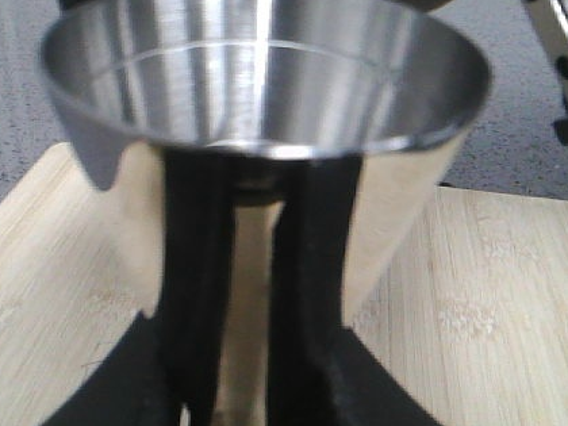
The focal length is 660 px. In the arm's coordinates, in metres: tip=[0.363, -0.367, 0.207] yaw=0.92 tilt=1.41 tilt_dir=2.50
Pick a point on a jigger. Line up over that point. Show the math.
Jigger: pixel (258, 102)
Spot straight below the gripper: (237, 333)
Offset right in the picture ≈ 0.004 m
Offset up in the picture ≈ 0.005 m
Picture right, in the arm's axes = (cos(yaw), sin(yaw)) = (cos(0.92), sin(0.92)) = (0.606, 0.796)
Picture up, in the arm's axes = (-sin(yaw), cos(yaw)) = (-0.796, 0.606)
Move = offset right * picture right + offset up * picture up = 0.004 * (0.606, 0.796) + 0.005 * (-0.796, 0.606) = (-0.002, 0.006) m
Goal = tip + move = (0.363, -0.367) + (-0.002, 0.006) = (0.361, -0.361) m
Length of the move = sqrt((-0.002)^2 + 0.006^2) = 0.006 m
Lined up before moving (within 0.02 m)? 0.006 < 0.02, so yes
